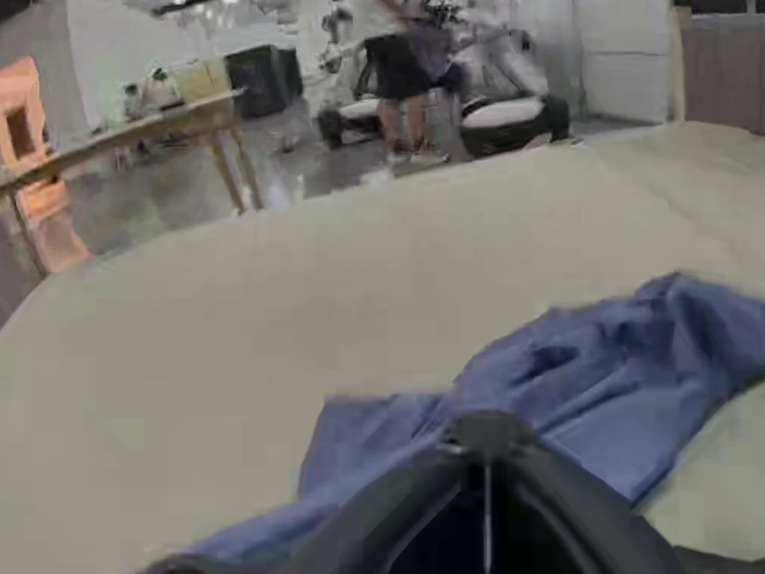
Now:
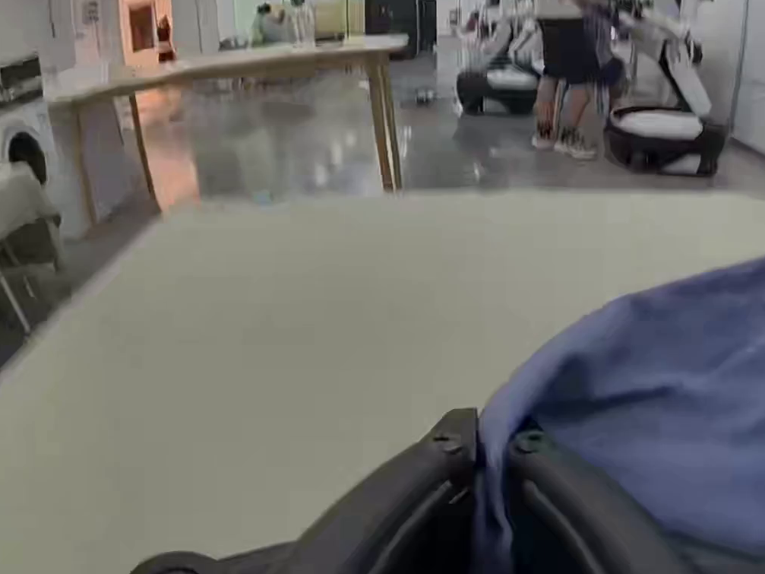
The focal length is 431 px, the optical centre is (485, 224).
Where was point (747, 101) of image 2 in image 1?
[590, 73]
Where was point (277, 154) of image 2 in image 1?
[165, 224]
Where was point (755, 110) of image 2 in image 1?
[597, 79]
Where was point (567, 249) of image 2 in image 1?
[350, 226]
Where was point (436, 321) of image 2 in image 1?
[226, 301]
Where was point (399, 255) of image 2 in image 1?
[212, 264]
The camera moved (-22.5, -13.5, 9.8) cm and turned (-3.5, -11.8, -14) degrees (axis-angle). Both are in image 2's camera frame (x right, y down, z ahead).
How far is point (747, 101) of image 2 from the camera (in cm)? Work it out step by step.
In image 1: (590, 73)
Lens distortion: too large to triangulate
Estimated depth ≈ 288.4 cm
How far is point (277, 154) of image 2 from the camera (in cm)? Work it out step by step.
In image 1: (165, 224)
Lens distortion: too large to triangulate
Estimated depth ≈ 291.7 cm
